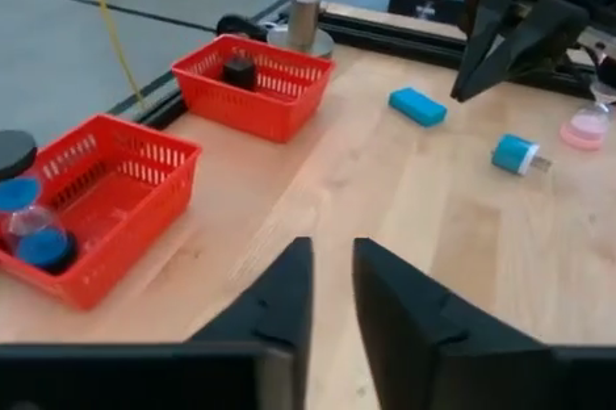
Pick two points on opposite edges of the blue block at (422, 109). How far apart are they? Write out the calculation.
True size ~ 6.5 cm
Endpoints: (393, 93), (441, 120)
Apparent size = sqrt((441 - 393)**2 + (120 - 93)**2) = 55 px
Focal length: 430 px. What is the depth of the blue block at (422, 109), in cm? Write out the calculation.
Depth = focal length * true size / apparent size = 430 * 6.5 / 55 = 50.8 cm
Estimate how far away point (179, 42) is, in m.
2.599
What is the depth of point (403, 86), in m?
0.562
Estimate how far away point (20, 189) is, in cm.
27.1
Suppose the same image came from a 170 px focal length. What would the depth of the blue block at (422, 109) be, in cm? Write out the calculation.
Depth = focal length * true size / apparent size = 170 * 6.5 / 55 = 20.1 cm
